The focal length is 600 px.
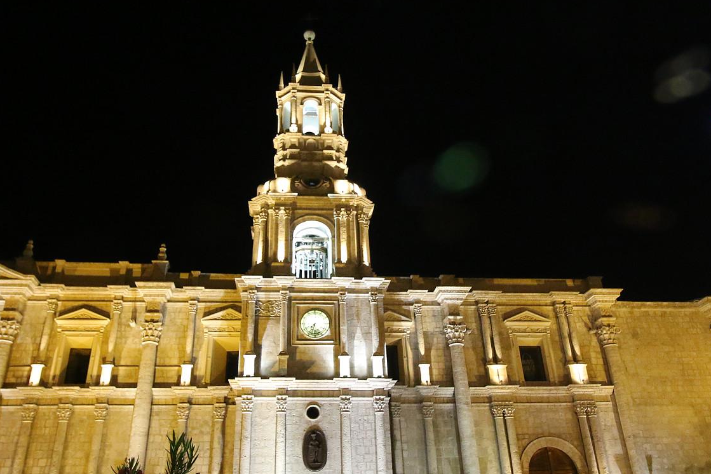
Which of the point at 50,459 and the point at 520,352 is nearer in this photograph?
the point at 50,459

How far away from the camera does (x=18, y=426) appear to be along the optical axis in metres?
21.6

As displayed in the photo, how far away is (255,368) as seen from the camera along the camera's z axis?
70.4 ft

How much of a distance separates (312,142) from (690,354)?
1934cm

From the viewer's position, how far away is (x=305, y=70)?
3091 centimetres

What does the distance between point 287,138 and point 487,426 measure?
15.1 m

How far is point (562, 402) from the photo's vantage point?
81.4 ft

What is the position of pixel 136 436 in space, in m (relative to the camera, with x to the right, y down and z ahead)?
(-7.91, 7.20, 21.50)

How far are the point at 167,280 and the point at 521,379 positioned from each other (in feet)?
49.5

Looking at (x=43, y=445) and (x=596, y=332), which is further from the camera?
(x=596, y=332)

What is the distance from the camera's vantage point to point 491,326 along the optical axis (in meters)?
25.6

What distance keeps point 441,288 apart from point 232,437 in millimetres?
10019

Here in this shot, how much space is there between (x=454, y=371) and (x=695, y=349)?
38.1 ft

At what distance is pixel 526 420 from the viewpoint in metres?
24.4

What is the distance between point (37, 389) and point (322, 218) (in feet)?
41.2

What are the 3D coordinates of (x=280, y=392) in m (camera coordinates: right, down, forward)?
(-2.64, 5.42, 20.92)

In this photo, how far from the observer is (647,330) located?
27147 millimetres

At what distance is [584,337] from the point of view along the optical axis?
26.5 metres

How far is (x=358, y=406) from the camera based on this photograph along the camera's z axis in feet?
69.5

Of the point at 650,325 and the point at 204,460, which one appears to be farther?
the point at 650,325

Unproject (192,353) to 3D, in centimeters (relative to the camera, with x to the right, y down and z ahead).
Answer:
(-637, 455, 2333)
